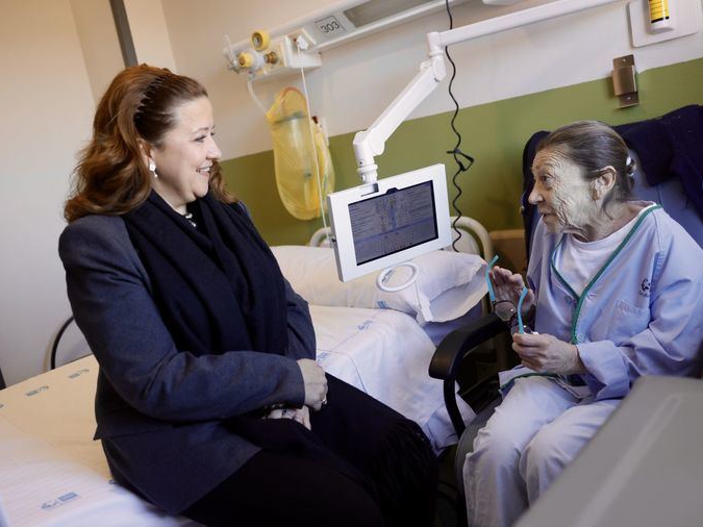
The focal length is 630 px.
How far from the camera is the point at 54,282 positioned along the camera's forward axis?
334 centimetres

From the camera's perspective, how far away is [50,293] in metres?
3.32

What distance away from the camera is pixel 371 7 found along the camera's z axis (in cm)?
223

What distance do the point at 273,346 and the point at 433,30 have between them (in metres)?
1.29

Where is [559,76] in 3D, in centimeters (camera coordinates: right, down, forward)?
(64, -57, 191)

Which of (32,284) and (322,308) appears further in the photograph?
(32,284)

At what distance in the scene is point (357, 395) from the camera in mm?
1559

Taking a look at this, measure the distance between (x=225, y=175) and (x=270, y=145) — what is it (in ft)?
1.30

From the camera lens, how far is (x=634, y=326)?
4.44 feet

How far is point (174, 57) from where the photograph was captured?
10.5 ft

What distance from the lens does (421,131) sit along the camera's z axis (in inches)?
91.3

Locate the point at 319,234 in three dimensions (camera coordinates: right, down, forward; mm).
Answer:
(-141, -125, 2734)

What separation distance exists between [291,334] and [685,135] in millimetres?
1104

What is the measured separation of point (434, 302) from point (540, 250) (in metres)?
0.52

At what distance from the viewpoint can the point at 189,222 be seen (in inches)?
56.0

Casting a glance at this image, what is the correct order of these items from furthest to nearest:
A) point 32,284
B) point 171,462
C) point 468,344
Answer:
point 32,284, point 468,344, point 171,462

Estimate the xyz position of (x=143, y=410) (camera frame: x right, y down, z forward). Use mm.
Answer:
(-416, 294, 1257)

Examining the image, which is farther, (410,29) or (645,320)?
(410,29)

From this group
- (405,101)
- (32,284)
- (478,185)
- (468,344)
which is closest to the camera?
(468,344)

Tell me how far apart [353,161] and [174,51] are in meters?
1.25

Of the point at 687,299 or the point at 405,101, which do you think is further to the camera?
the point at 405,101

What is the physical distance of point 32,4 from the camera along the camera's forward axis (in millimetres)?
3240

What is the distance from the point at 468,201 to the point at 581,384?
96 centimetres
